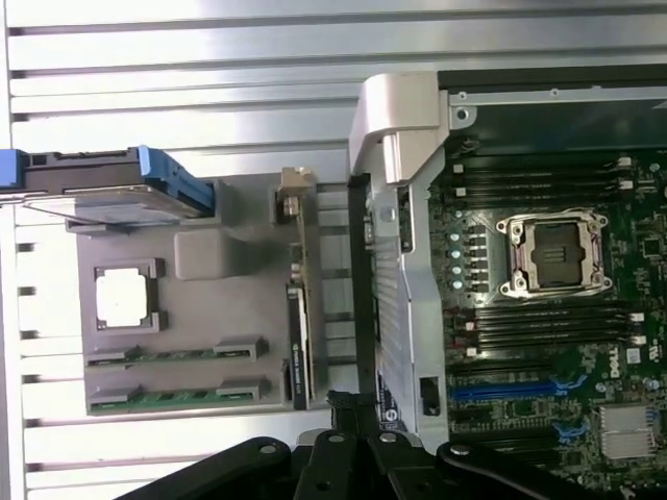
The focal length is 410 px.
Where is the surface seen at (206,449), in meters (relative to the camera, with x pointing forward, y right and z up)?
(0.371, -0.114, -0.177)

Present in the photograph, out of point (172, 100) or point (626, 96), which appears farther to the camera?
point (172, 100)

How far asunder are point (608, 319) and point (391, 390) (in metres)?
0.223

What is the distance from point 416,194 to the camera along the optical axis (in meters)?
0.227

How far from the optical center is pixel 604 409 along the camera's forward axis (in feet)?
1.167

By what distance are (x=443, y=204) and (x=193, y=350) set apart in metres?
0.257

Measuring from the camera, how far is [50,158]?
0.725 ft

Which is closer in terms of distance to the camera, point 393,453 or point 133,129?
point 393,453

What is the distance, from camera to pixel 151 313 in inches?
14.02

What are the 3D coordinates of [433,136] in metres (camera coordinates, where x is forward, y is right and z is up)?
(0.215, 0.053, 0.062)

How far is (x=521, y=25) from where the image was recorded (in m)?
0.389

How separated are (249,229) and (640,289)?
0.356 m

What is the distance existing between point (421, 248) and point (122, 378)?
0.969 ft

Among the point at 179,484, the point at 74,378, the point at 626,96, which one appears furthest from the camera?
the point at 74,378

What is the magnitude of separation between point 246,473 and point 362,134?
19.1 centimetres

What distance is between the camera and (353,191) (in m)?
0.365

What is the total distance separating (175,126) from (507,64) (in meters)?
0.319

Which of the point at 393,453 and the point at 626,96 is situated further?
the point at 626,96

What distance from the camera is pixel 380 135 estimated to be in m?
0.222

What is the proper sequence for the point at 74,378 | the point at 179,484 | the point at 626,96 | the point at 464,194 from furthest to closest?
the point at 74,378, the point at 464,194, the point at 626,96, the point at 179,484

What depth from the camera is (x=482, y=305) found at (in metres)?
0.361

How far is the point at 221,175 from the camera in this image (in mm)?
379

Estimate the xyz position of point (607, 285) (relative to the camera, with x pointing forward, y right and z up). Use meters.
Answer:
(0.364, 0.246, -0.028)
